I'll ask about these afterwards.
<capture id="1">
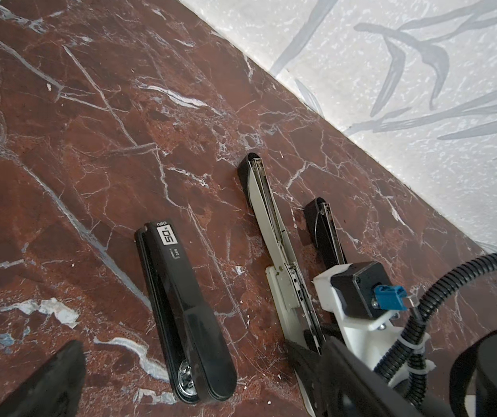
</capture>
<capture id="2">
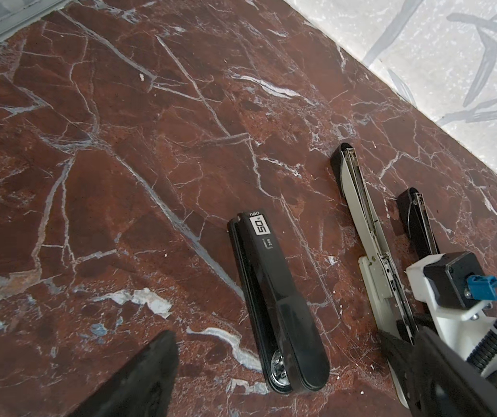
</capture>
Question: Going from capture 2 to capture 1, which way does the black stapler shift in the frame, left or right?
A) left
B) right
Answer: A

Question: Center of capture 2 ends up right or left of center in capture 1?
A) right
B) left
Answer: B

